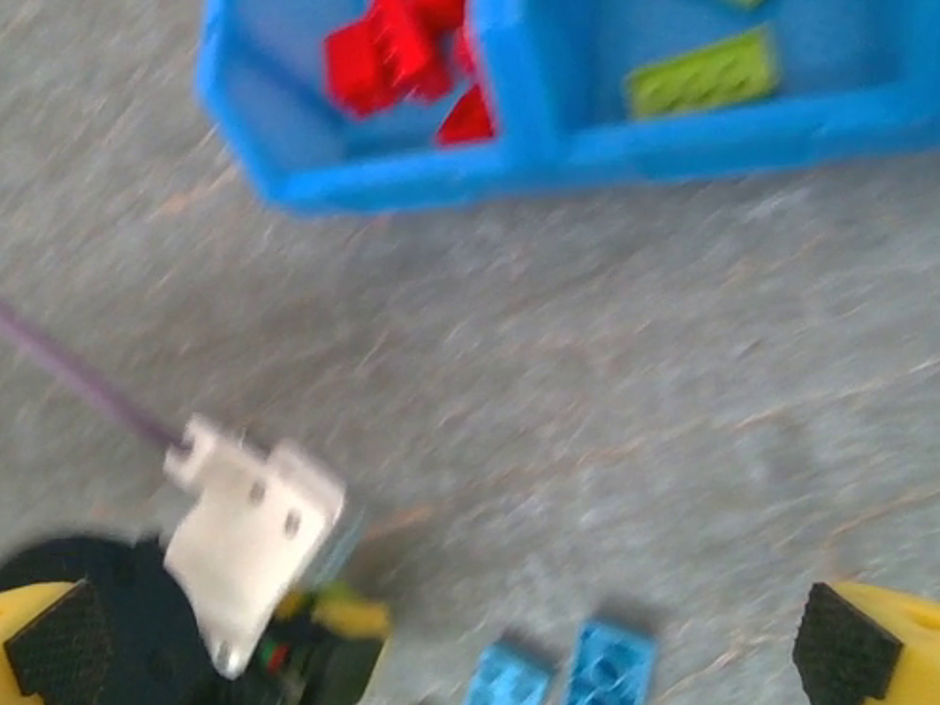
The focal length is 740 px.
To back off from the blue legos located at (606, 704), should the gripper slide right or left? left
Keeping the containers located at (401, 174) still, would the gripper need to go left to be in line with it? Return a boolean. true
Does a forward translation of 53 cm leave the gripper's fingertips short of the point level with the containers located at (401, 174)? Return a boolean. false
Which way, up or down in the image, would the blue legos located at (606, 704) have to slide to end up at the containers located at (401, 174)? up
